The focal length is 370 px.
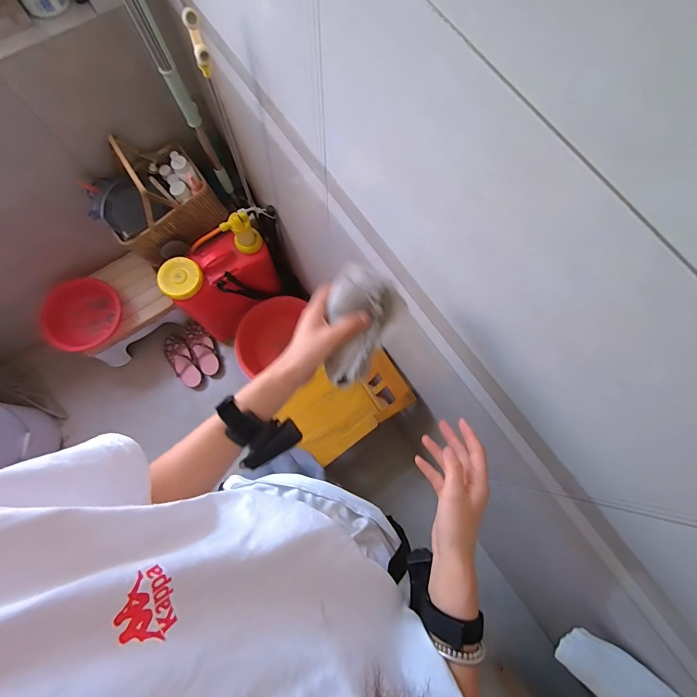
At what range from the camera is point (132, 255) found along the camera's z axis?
130.6 cm

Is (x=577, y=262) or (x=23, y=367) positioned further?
(x=23, y=367)

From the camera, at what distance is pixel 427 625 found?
0.360 meters

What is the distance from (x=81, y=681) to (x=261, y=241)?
3.613 ft

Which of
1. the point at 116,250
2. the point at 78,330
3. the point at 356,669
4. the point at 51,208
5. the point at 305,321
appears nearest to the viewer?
the point at 356,669

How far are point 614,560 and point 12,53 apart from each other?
1429mm

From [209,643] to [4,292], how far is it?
61.23 inches

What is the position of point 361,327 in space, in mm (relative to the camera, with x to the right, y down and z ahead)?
(15, -24, 425)

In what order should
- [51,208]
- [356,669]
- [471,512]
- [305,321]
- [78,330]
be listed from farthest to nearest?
[78,330] > [51,208] > [305,321] > [471,512] > [356,669]

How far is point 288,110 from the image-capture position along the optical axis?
59.8cm

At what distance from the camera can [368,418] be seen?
1111 mm

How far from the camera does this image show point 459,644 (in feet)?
1.093

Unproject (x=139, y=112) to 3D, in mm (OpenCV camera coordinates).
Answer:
(-587, -661, 1031)

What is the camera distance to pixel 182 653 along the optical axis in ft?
0.662

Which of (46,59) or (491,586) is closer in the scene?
(46,59)

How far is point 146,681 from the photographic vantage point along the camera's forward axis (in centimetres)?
18.0

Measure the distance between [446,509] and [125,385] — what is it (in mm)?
1435

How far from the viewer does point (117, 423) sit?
1.414m

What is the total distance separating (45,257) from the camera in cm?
124.8

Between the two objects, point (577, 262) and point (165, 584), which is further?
point (577, 262)

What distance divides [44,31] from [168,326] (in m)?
0.902

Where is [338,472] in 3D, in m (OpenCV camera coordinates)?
(-0.036, 0.467, 1.382)

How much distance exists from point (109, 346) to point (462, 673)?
1374mm
